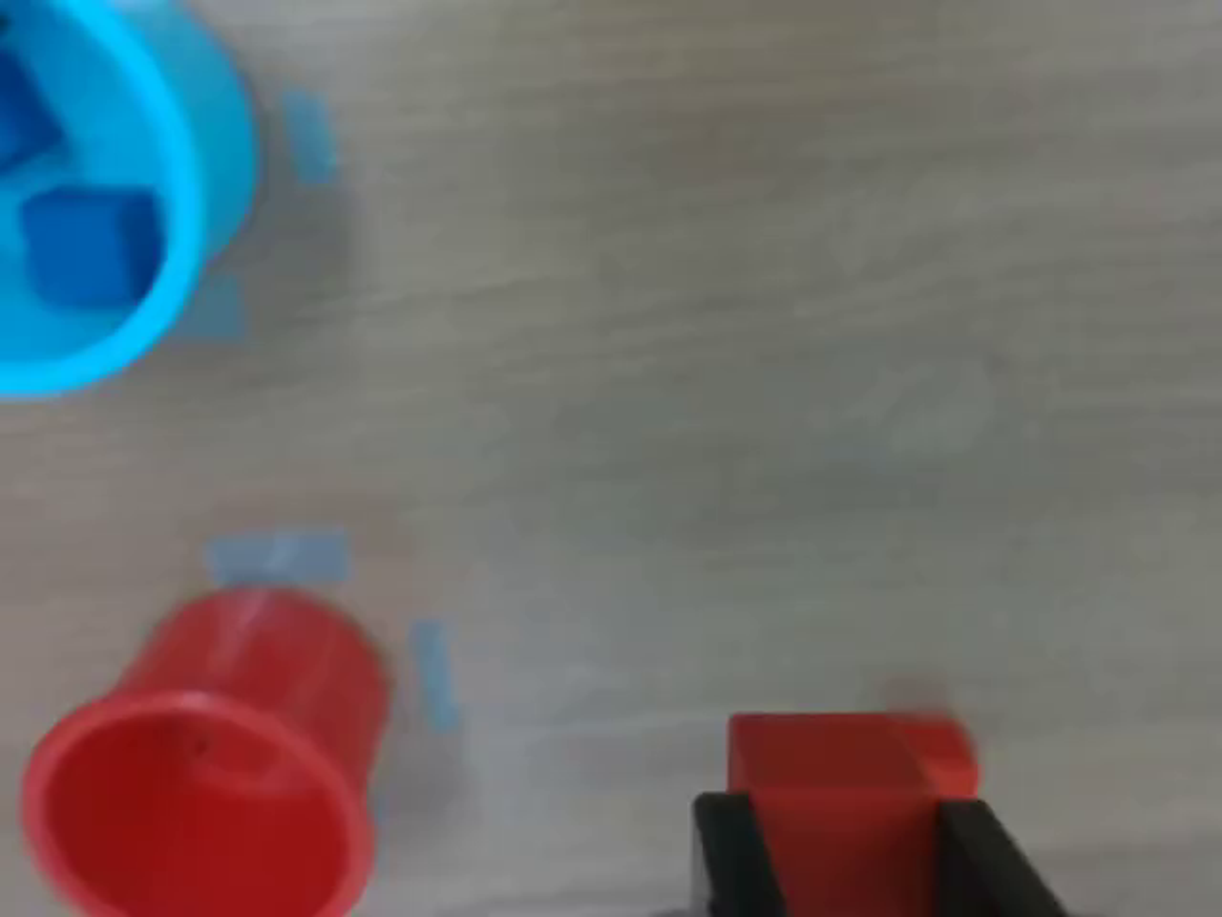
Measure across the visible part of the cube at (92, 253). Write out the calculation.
Physical size ≈ 3.2 cm
Edges: (92, 188), (92, 306)
Size in pixels = 306 - 188 = 118 px
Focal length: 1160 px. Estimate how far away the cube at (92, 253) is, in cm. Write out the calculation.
Depth = focal length × physical size / size in pixels = 1160 × 3.2 / 118 = 31.5 cm
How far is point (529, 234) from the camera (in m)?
0.325
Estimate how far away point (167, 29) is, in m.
0.269
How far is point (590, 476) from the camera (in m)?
0.355
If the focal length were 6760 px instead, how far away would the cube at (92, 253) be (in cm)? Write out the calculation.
Depth = focal length × physical size / size in pixels = 6760 × 3.2 / 118 = 183.3 cm
